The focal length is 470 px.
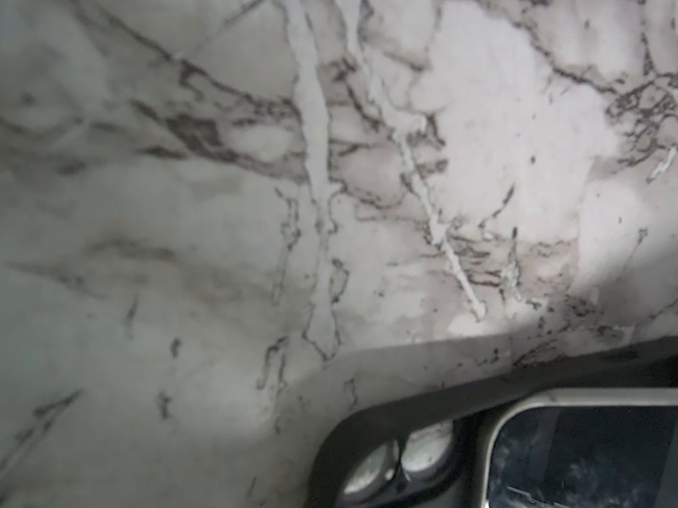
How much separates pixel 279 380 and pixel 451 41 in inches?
2.70

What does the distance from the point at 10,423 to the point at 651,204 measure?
15.8 centimetres

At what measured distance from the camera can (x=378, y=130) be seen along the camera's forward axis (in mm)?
88

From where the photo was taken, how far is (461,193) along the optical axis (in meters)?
0.10

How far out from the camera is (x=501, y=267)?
0.11 m

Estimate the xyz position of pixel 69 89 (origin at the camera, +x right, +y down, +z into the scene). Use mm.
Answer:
(-34, -19, 68)

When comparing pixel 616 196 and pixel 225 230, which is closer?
pixel 225 230

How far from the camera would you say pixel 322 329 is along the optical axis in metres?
0.09

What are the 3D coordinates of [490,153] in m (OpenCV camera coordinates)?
(0.034, -0.020, 0.101)

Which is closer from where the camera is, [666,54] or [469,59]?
[469,59]

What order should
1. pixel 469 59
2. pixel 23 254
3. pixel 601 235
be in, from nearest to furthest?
1. pixel 23 254
2. pixel 469 59
3. pixel 601 235

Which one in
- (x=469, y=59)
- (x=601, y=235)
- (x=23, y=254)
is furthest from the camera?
(x=601, y=235)

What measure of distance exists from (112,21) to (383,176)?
0.150ft

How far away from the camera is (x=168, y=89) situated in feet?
0.24

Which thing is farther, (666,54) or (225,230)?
(666,54)

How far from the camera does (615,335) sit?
5.29 inches

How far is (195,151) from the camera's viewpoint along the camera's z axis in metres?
0.07

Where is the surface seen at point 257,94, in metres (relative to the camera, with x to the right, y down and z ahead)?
(-0.012, -0.023, 0.078)

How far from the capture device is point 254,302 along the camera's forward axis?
0.08 meters

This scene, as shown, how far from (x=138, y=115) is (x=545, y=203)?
88 mm

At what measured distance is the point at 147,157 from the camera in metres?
0.07

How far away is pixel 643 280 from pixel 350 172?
0.11m

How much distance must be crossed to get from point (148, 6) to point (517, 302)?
3.60 inches
